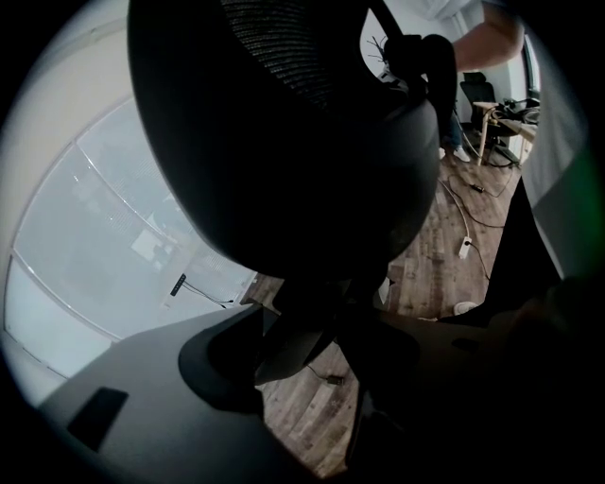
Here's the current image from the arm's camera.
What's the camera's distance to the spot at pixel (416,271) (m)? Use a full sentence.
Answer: Relative to the camera, the spot at pixel (416,271) sits at a depth of 0.872 meters.
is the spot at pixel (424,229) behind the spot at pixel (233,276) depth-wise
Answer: No.
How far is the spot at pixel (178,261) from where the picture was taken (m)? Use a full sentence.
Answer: From the viewpoint of this photo, the spot at pixel (178,261) is 1.046 meters away.
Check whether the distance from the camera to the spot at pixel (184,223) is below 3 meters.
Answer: Yes.
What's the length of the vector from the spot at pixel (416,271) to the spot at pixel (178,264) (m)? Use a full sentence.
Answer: The real-world distance between the spot at pixel (416,271) and the spot at pixel (178,264) is approximately 1.972 meters.
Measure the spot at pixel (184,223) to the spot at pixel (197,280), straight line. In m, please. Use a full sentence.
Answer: A straight line from the spot at pixel (184,223) to the spot at pixel (197,280) would be 0.550 meters long.
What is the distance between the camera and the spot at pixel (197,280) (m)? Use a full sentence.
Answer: The spot at pixel (197,280) is at a depth of 1.165 meters.
